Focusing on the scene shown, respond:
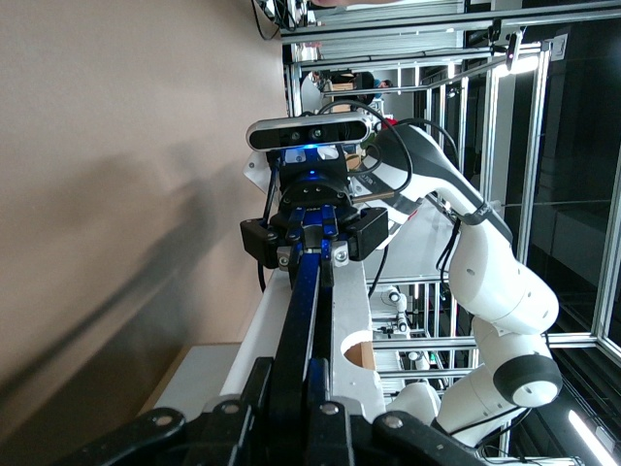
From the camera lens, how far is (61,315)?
9.64 inches

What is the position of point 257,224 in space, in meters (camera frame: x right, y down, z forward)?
(-0.049, -0.011, 0.329)

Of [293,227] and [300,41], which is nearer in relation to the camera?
[293,227]

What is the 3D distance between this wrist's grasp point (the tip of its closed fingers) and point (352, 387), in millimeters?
37

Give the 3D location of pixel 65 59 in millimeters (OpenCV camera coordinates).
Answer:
(-173, -124, 260)

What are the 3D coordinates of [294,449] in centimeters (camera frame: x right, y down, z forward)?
(-0.6, 7.0, 12.3)

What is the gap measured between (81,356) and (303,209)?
0.650 ft

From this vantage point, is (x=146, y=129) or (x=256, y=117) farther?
(x=256, y=117)

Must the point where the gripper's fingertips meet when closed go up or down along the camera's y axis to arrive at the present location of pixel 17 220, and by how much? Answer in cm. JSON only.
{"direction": "up", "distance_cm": 7.2}

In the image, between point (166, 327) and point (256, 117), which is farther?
point (256, 117)

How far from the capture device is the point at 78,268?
262 millimetres

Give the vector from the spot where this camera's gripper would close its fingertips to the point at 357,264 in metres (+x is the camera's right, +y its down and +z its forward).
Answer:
(0.046, -0.040, 0.138)

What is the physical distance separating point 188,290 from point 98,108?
0.743 feet

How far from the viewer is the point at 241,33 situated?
2.477ft

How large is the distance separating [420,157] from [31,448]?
1.565 feet

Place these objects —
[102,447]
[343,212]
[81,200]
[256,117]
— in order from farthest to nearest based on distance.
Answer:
[256,117] > [343,212] > [81,200] > [102,447]

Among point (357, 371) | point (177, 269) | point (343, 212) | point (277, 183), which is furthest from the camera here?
point (177, 269)

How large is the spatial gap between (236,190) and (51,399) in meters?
0.47

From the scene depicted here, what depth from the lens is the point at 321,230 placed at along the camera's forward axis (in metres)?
0.29

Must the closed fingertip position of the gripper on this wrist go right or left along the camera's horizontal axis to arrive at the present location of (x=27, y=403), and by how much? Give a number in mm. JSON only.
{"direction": "left", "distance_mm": 155}

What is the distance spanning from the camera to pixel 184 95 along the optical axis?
0.46 metres

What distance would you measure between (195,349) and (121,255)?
145 millimetres

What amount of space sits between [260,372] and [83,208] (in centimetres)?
20.7

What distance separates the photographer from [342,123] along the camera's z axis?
0.33 meters

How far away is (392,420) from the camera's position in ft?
0.36

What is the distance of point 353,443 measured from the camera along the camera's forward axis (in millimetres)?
108

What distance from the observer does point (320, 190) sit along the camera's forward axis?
0.33 m
